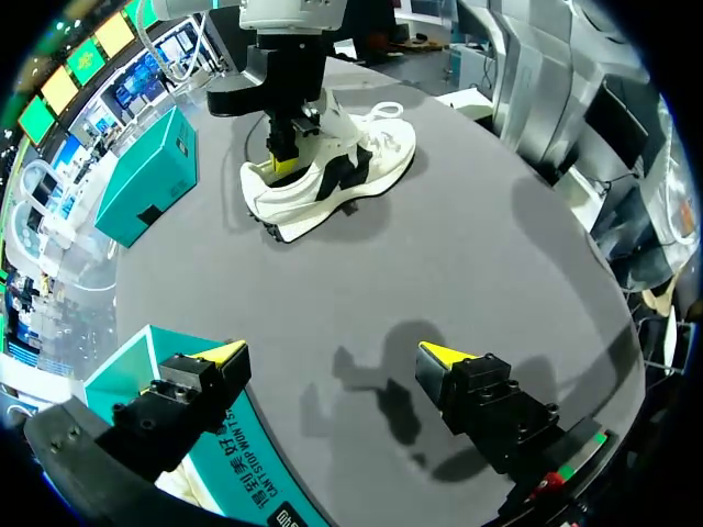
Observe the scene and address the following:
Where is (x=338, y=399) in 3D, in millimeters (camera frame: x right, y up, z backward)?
(-4, -164, -242)

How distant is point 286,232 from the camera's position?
0.328m

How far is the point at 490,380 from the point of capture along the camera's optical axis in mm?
64

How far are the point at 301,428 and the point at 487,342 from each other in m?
0.253

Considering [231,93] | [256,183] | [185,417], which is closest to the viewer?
[185,417]

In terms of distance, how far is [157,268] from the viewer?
389mm

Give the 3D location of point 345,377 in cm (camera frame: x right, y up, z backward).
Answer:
(0.4, -13.7, -25.2)

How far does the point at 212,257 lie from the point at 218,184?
0.610 ft

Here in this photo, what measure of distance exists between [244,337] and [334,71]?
81.4cm

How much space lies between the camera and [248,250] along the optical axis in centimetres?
35.1

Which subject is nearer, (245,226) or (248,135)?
(245,226)

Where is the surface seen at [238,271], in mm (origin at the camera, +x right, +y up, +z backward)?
(-161, -16, -339)

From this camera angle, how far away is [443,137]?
0.373 metres

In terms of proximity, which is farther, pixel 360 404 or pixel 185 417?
pixel 360 404

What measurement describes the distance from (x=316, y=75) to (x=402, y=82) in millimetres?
487

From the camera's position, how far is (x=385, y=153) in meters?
0.310

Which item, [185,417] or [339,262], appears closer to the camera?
[185,417]

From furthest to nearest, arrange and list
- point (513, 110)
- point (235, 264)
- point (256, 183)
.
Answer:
point (513, 110) > point (235, 264) > point (256, 183)

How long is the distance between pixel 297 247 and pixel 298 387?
194 millimetres

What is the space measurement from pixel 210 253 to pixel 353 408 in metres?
0.338

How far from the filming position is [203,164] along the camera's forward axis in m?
0.499

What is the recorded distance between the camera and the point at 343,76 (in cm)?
56.2

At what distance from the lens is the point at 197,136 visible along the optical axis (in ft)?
1.967
